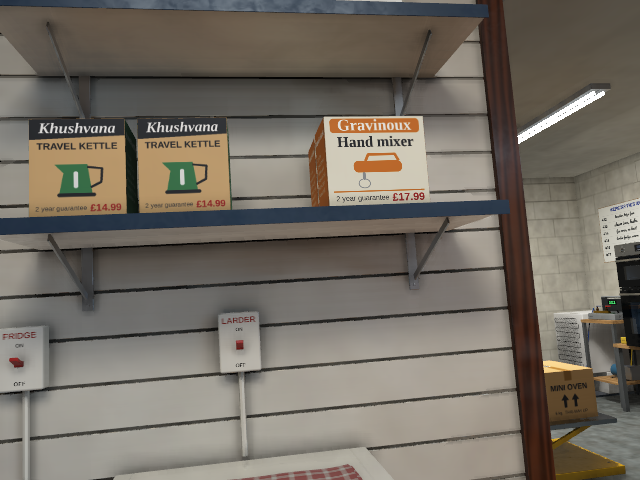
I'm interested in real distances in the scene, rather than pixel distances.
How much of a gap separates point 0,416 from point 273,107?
907mm

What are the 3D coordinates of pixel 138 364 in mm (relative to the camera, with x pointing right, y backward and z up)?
(-401, -1137, -275)

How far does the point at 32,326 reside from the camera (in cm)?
110.1

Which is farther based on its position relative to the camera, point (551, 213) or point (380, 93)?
point (551, 213)

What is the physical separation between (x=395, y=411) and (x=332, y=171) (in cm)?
60.3

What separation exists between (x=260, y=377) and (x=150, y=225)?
473 millimetres

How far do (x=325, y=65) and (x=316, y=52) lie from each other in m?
0.07

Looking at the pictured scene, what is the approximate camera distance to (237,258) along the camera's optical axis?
3.933ft

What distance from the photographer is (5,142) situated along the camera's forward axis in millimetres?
1150

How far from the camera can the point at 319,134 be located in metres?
1.04

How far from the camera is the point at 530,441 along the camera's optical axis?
1.24 metres

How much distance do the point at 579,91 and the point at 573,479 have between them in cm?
244.5

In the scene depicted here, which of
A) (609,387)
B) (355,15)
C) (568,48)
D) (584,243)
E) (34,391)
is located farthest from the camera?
(584,243)

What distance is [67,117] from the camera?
1181 millimetres

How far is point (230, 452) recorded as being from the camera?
1.15m

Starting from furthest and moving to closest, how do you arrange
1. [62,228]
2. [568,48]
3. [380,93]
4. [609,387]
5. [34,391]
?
[609,387] → [568,48] → [380,93] → [34,391] → [62,228]

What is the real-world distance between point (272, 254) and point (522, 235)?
63.2 centimetres

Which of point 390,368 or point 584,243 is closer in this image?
point 390,368

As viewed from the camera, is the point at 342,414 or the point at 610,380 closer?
the point at 342,414

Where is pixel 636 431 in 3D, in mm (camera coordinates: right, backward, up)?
(2466, -4014, -1492)

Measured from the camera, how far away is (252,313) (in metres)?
1.15

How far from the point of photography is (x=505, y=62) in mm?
1353

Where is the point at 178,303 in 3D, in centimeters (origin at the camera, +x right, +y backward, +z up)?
(-32.0, -116.6, -14.4)
